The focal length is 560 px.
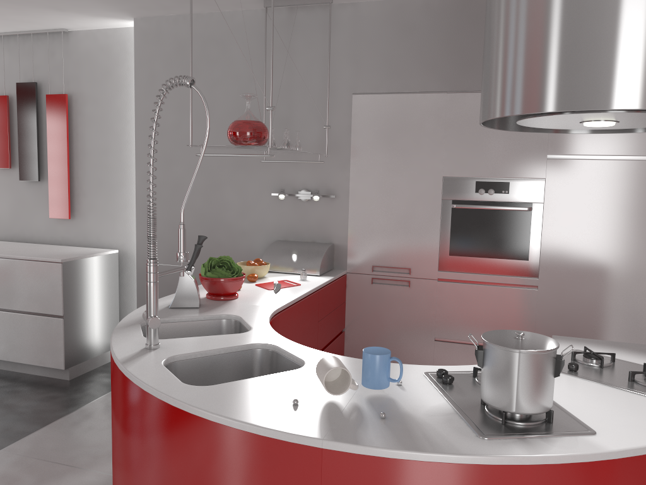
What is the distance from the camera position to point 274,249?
365 centimetres

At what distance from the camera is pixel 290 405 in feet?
4.87

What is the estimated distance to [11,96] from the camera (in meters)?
4.70

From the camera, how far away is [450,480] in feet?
4.09

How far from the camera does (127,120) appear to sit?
4385 mm

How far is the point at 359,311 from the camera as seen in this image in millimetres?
3743

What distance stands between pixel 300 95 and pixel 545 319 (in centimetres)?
211

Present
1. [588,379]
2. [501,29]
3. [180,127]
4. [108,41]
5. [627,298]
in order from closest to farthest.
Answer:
[501,29] → [588,379] → [627,298] → [180,127] → [108,41]

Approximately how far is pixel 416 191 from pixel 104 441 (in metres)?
2.35

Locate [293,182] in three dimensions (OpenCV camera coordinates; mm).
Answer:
(-199, -409, 3795)

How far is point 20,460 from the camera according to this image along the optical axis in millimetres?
2884

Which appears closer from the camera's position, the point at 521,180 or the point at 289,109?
the point at 521,180

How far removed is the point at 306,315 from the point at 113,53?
279cm

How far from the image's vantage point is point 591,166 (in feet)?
10.6

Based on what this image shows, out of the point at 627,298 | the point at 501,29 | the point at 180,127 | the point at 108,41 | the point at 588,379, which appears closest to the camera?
the point at 501,29

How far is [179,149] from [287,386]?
281 cm

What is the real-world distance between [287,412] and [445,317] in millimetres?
2309

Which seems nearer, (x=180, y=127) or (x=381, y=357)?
(x=381, y=357)

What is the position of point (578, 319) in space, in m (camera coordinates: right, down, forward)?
(1.52, 0.46, 3.34)

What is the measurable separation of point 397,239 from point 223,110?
1.51 metres

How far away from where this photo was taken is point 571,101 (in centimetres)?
130

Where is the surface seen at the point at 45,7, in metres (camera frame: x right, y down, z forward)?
(-1.91, -1.62, 3.86)

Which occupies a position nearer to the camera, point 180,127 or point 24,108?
point 180,127
